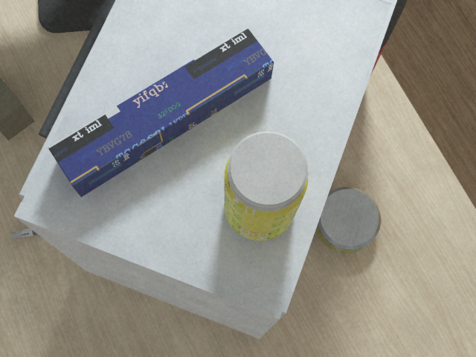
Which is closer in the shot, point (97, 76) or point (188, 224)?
point (188, 224)

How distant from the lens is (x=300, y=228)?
22.70 inches

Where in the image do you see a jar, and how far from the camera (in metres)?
[264, 185], 0.468 metres

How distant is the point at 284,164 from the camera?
0.473m

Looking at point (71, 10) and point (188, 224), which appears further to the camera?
point (71, 10)

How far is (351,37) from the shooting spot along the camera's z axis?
63.1 cm

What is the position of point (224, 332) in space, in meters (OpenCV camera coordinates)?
(-0.018, 0.200, 0.856)

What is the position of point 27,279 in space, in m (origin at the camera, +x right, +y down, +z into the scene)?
(-0.278, 0.133, 0.870)

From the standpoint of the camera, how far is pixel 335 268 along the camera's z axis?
0.883m

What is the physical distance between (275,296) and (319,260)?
335mm

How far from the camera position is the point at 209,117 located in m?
0.603

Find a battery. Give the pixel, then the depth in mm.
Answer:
[22, 233], 876 mm

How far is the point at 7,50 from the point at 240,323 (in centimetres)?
53.6

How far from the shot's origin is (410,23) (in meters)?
1.545

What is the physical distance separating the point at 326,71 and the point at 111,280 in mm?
420

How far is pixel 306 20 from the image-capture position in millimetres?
635

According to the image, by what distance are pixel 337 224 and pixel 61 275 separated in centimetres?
36.9

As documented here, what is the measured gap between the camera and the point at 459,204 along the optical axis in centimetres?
91.2

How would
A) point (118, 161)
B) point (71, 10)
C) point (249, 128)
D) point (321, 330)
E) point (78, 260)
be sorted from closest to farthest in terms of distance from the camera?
point (118, 161) < point (249, 128) < point (78, 260) < point (321, 330) < point (71, 10)
